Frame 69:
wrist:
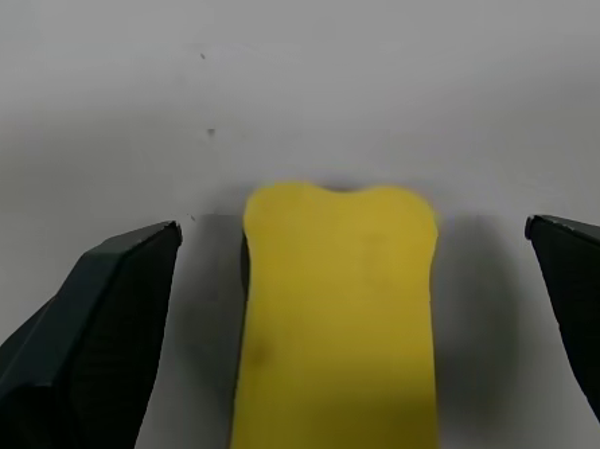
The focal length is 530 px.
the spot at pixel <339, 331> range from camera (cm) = 9.7
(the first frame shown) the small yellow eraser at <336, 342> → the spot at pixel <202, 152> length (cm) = 6.2
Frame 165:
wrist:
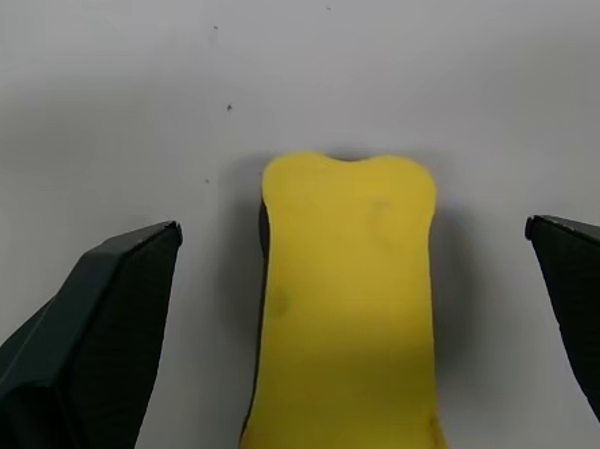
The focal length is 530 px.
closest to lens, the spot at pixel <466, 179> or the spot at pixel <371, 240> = spot at pixel <371, 240>
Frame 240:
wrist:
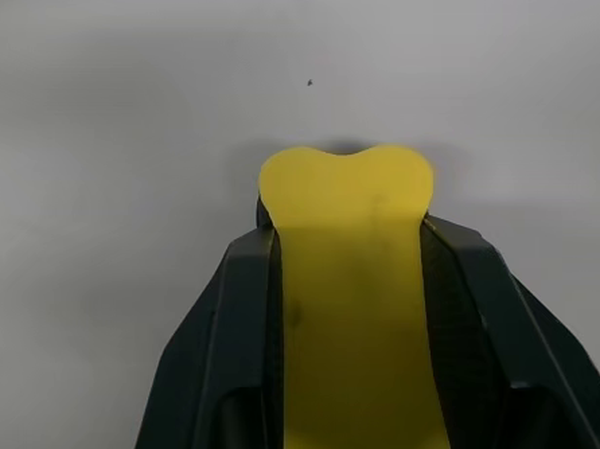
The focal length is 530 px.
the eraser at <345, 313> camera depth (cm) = 9.1
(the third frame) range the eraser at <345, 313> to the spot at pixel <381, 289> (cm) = 0.8
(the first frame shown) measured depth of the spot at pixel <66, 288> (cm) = 7.0
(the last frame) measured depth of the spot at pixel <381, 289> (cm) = 9.2
